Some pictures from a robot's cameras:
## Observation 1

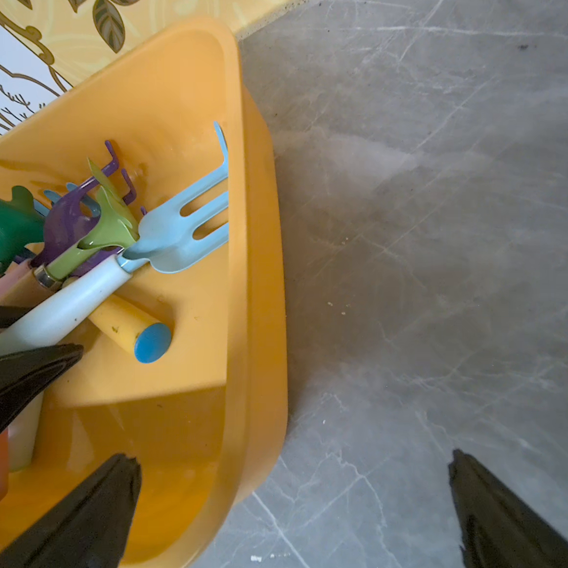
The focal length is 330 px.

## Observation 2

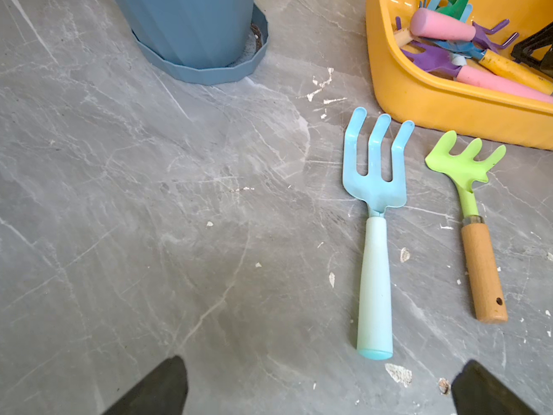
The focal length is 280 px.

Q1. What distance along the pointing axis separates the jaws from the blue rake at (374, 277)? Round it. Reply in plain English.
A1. Close to 4 inches.

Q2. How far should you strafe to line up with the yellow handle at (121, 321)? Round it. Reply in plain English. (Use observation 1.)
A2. Approximately 4 inches left.

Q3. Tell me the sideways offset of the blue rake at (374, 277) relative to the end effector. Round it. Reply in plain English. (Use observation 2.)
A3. Looks like 2 inches right.

